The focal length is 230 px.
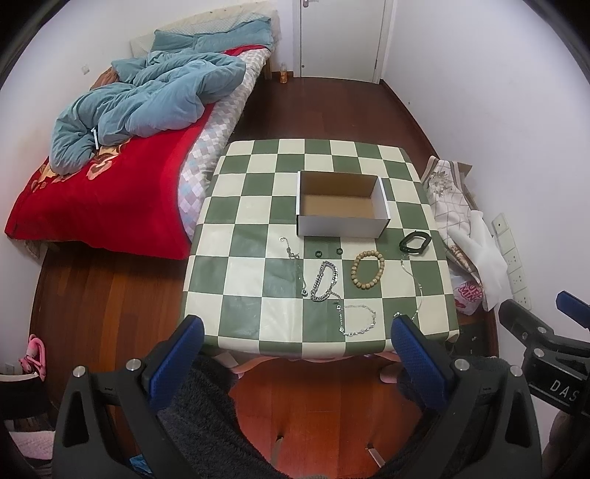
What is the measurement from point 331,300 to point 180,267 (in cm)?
78.8

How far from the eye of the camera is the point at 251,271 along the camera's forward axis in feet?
1.445

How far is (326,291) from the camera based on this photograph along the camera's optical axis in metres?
0.420

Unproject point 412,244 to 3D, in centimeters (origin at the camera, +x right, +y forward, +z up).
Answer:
(26.4, 46.9, 1.3)

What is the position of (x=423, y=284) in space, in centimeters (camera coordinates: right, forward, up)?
(27.0, 42.5, -7.3)

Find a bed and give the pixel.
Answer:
[111, 192]

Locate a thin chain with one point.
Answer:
(290, 253)

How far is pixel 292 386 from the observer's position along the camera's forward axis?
715 mm

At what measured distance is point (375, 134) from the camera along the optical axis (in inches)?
55.60

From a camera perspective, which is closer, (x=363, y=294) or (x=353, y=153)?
(x=363, y=294)

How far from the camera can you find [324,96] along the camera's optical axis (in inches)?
66.62

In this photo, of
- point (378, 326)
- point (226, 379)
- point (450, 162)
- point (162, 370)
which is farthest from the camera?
point (450, 162)

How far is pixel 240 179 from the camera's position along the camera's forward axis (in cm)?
55.7

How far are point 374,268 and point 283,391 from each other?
0.581 metres

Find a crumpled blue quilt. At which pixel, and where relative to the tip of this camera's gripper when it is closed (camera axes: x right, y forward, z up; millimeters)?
(148,100), offset (-540, 419, 580)

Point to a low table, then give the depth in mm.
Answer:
(258, 273), 439 mm

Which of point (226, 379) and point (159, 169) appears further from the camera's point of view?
point (159, 169)

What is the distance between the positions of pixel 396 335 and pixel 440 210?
91.9 centimetres

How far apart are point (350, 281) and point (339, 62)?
2.466 m

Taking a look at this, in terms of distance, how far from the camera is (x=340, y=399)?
0.688m

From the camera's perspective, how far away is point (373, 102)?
66.29 inches

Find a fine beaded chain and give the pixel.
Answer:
(356,321)

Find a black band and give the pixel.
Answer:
[416,243]
